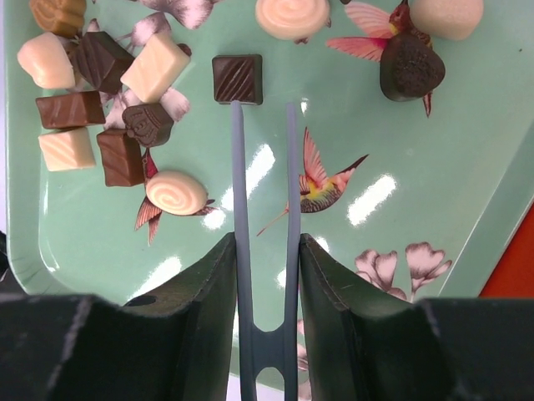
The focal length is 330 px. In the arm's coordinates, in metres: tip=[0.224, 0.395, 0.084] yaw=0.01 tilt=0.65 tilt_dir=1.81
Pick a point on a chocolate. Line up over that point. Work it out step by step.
Chocolate: pixel (238, 78)
Spot straight below the gripper: (285, 205)
Offset right in the image ~ -0.024 m
Offset up in the image ~ 0.074 m
Image right, in the arm's axes = (cos(yaw), sin(yaw)) = (cos(0.01), sin(0.01)) = (1.000, 0.010)
Image up, in the arm's axes = (-sin(yaw), cos(yaw)) = (-0.010, 1.000)
Move = offset right * image right + offset up * image up = -0.024 * (1.000, 0.010) + 0.074 * (-0.010, 1.000) = (-0.025, 0.074) m
Goal = tip + move = (0.224, 0.395) + (-0.025, 0.074) = (0.199, 0.469) m
Length of the move = sqrt((-0.025)**2 + 0.074**2) = 0.078 m
Lined up before moving (within 0.02 m)? 0.078 >= 0.02, so no
